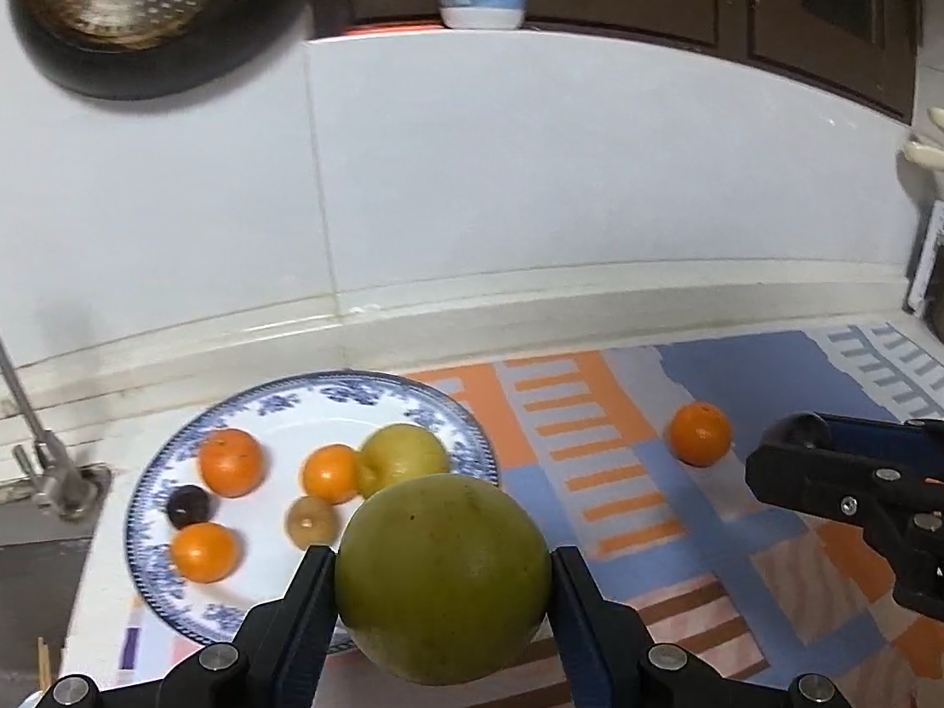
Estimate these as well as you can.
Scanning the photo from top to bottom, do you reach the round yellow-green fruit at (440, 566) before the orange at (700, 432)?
no
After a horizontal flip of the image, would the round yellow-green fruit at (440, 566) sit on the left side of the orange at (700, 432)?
no
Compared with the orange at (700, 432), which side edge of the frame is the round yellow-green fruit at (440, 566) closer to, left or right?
left
